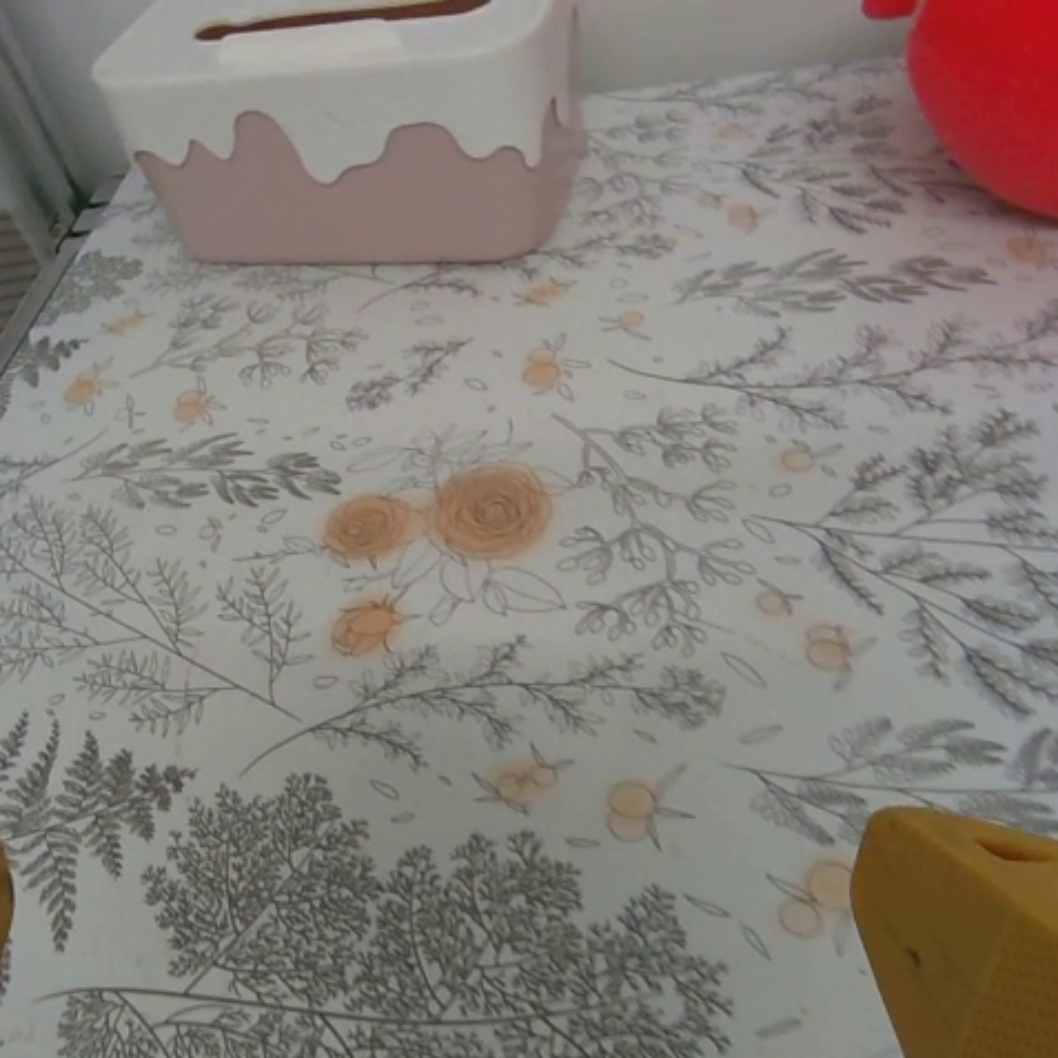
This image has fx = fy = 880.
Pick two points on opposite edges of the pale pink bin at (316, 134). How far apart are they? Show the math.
True size ~ 19.3 cm
Opposite edges: (120, 131), (580, 131)
Apparent size = 580 - 120 = 460 px
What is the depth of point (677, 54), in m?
0.469
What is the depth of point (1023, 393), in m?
0.271
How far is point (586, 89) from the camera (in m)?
0.490
